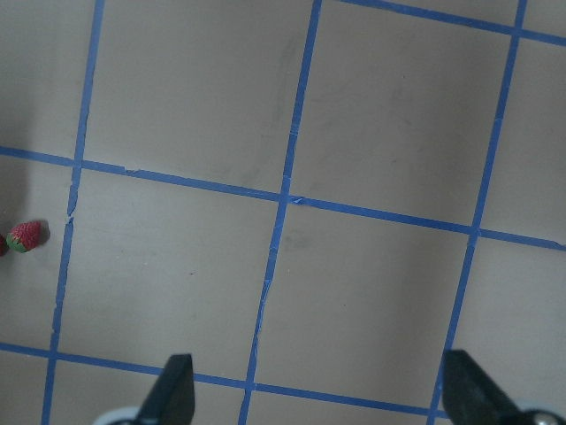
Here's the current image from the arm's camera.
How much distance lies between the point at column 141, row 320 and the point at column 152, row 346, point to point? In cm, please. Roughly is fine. 4
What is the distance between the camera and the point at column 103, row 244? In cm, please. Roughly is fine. 49
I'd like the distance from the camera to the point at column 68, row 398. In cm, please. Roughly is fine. 50
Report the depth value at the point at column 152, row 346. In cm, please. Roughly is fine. 50
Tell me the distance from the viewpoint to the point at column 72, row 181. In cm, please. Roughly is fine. 48
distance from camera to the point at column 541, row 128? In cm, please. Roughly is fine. 49
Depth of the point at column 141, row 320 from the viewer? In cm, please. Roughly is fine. 50
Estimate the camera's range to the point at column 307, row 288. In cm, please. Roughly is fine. 50
